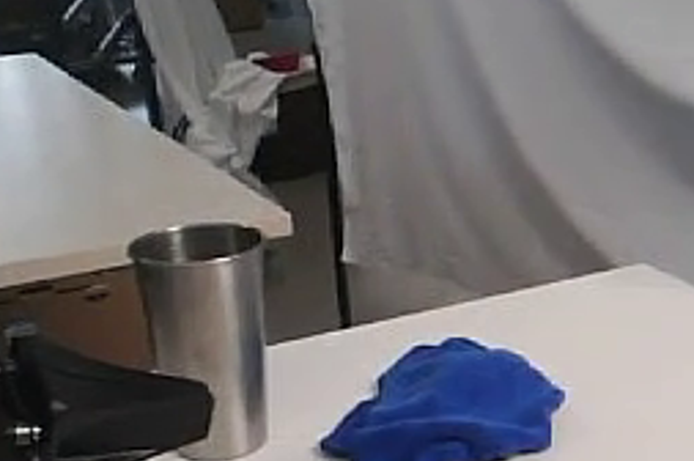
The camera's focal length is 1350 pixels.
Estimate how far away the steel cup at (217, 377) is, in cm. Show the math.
Actual span ≈ 15.6 cm
Edge pixels: (192, 227), (231, 460)
Span in the image = √((231 - 192)² + (460 - 227)²) = 236 px
Distance from the camera = focal length · actual span / span in the image = 1350 · 15.6 / 236 = 89.2 cm
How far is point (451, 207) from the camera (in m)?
2.369
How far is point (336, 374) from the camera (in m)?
1.046
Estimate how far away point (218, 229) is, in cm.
89.1
